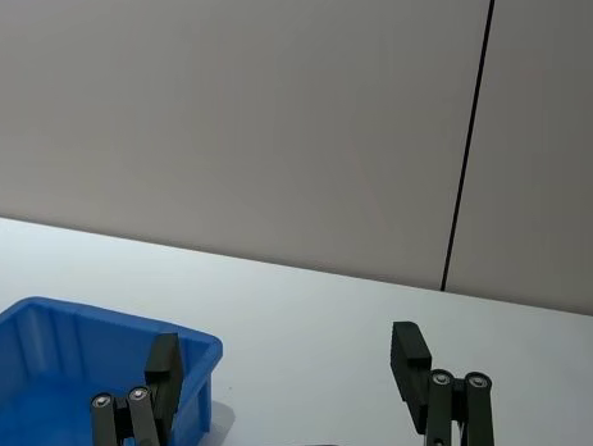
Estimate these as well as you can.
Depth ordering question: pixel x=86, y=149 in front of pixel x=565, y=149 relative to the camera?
no
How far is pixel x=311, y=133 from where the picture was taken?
0.548 m
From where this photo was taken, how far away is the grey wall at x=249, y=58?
0.536 m
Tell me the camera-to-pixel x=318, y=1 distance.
0.496 m
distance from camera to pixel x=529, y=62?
0.463 m
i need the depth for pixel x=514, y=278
0.547 m
